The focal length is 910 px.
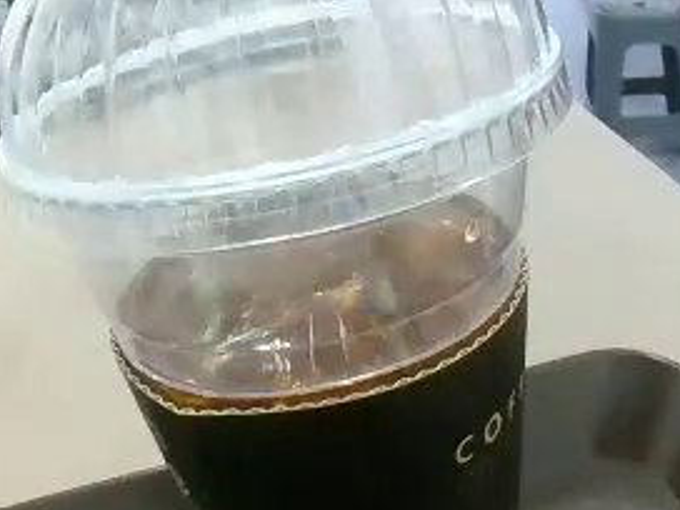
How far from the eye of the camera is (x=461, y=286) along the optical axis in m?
0.13

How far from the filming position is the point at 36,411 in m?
0.34

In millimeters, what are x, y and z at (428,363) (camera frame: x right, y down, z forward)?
(13, 16, 133)

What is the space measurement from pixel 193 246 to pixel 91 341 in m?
0.28

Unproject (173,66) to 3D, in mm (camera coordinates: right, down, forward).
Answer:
(-22, -25, 118)

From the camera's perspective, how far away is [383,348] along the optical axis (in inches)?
5.09

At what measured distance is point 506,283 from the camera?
5.49 inches

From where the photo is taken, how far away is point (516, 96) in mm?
121

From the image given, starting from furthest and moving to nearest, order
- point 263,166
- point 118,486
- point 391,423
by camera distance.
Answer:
point 118,486
point 391,423
point 263,166

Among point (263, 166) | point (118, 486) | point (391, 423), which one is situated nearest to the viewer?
point (263, 166)

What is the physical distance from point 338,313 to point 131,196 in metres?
0.03

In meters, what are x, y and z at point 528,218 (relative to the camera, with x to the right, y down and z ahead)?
(0.086, -0.018, 0.409)

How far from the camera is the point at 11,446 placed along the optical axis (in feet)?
1.08

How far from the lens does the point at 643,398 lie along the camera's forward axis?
0.844 ft

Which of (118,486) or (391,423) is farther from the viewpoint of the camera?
(118,486)

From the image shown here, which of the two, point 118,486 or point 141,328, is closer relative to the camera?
point 141,328

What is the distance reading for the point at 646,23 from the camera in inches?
88.51

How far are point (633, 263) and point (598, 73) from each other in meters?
2.09

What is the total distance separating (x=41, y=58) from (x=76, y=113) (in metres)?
0.01

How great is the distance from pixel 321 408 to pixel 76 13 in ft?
0.22

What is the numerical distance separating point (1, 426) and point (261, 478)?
0.24 m

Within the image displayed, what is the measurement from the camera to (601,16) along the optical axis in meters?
2.27
